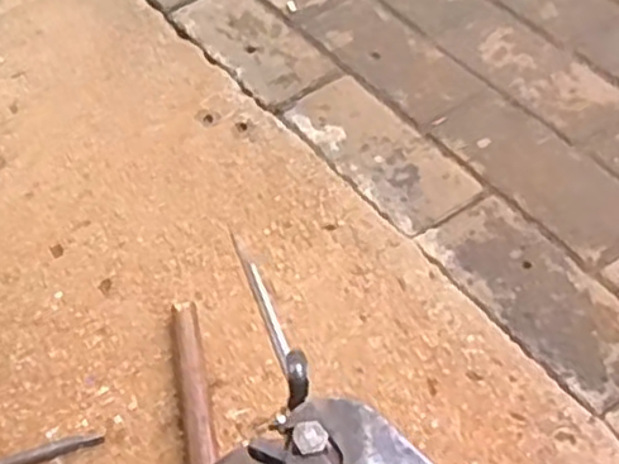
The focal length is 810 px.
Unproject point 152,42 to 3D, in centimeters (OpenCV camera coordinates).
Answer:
(-26.1, -31.5, 131.9)

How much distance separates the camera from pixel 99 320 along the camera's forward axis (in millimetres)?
988

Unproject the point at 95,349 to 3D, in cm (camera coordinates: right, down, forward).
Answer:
(-26.3, 14.5, 96.1)

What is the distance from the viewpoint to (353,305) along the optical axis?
1.03m

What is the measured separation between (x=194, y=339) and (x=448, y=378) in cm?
30.1

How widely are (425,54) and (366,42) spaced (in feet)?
0.31

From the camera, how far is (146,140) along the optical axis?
1183 mm

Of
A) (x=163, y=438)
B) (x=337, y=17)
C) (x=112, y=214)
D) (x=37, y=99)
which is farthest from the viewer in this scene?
(x=337, y=17)

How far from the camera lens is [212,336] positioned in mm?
987

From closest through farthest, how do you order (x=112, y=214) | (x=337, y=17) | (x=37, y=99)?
1. (x=112, y=214)
2. (x=37, y=99)
3. (x=337, y=17)

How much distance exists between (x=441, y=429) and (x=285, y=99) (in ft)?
1.84

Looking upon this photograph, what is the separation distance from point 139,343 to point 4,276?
213 millimetres

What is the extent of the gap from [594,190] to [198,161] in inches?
21.41

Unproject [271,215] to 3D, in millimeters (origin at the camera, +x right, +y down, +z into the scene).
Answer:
(-55, -22, 1113)

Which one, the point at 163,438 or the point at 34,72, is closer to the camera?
the point at 163,438

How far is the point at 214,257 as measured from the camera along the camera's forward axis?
1.06m

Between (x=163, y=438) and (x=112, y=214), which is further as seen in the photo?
(x=112, y=214)

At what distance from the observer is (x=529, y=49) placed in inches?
54.12

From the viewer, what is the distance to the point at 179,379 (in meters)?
0.94

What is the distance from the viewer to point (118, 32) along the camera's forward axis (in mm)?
1337

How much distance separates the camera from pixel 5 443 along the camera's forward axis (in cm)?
87.9

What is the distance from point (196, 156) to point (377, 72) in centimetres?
32.9
